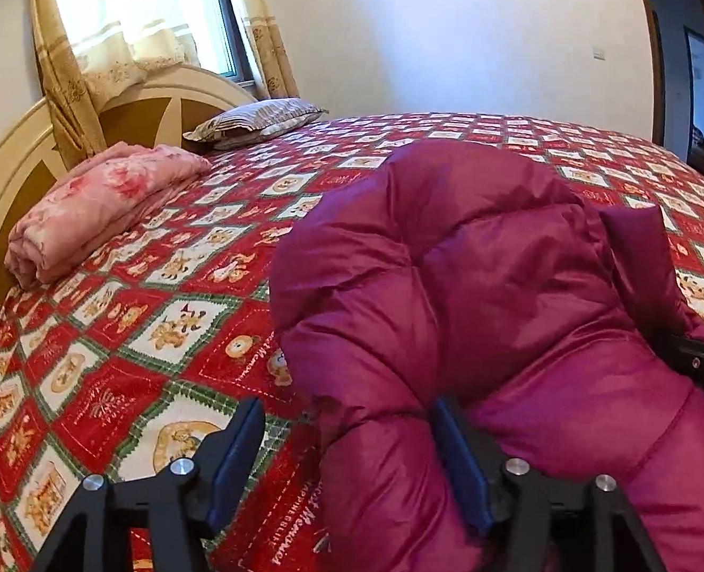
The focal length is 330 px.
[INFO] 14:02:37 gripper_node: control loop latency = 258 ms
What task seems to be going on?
A gripper seems to be handling or folding a puffy purple jacket on a bed.
Compute the depth of the surface at (202, 59) in camera coordinates.
about 1321 mm
Can you tell how far the surface at (263, 76) is from the camera?
about 1526 mm
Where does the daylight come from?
A window at the upper left.
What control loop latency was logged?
258 ms
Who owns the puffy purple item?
Can't tell from the photo.
What's the range from the camera to the bedspread at (142, 354)?
about 224 mm
